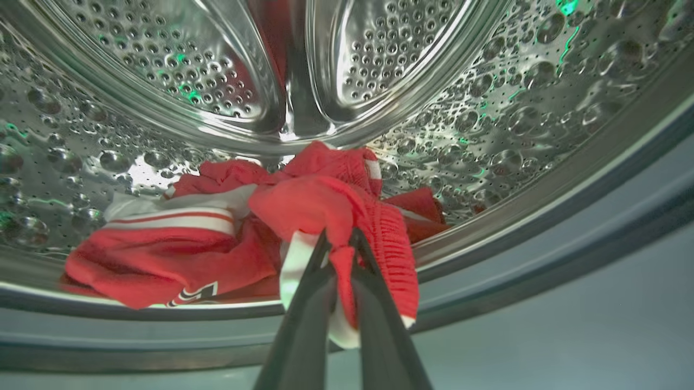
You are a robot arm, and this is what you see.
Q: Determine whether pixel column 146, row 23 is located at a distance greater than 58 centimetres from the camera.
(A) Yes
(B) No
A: B
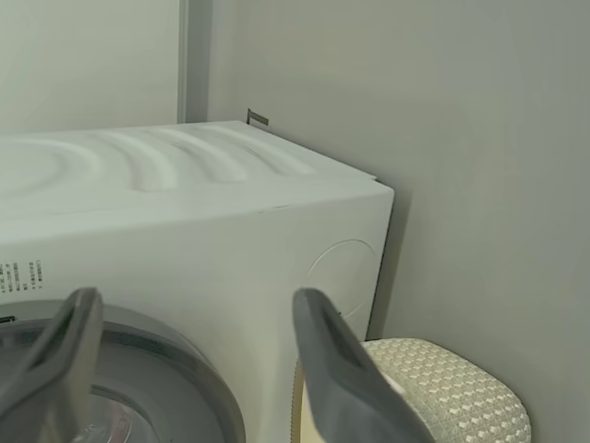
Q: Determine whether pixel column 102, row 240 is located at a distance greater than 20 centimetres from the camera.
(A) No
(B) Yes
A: B
